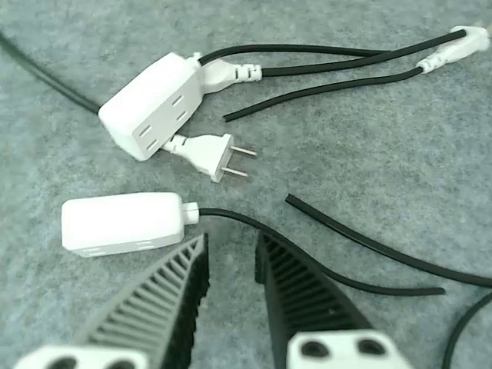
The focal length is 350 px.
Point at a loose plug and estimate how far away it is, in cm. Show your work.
Position in the image: (209, 154)
Opposite edges: (198, 171), (221, 136)
Span in the image = sqrt((221 - 198)**2 + (171 - 136)**2) = 42 px
True span ~ 2.2 cm
Distance from the camera = focal length * true span / span in the image = 350 * 2.2 / 42 = 18.3 cm
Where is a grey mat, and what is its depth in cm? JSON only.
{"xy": [346, 147], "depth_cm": 20.2}
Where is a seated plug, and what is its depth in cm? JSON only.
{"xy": [227, 73], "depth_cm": 19.9}
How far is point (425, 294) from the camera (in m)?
0.17
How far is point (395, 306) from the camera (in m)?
0.17
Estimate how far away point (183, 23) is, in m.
0.22
